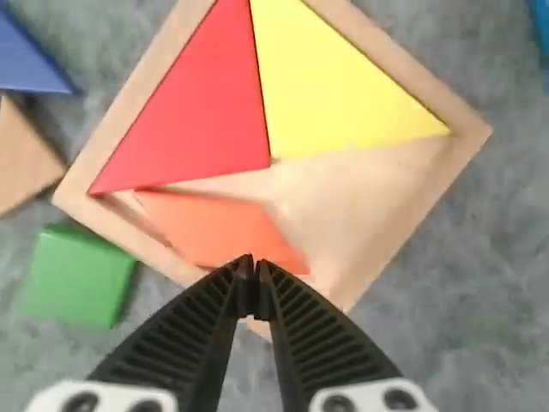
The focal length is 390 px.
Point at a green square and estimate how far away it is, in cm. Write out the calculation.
Position in the image: (77, 282)
Opposite edges: (65, 321), (91, 235)
Apparent size = √((91 - 65)² + (321 - 235)²) = 90 px
True size ≈ 3.5 cm
Distance from the camera = focal length × true size / apparent size = 390 × 3.5 / 90 = 15.2 cm
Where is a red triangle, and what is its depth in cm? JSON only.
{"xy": [201, 128], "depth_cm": 14.2}
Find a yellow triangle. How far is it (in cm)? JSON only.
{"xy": [330, 100], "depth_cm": 14.4}
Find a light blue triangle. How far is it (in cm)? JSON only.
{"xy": [27, 70], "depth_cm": 13.4}
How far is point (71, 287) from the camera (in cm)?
14.8
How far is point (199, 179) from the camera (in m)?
0.152
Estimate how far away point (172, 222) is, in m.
0.151
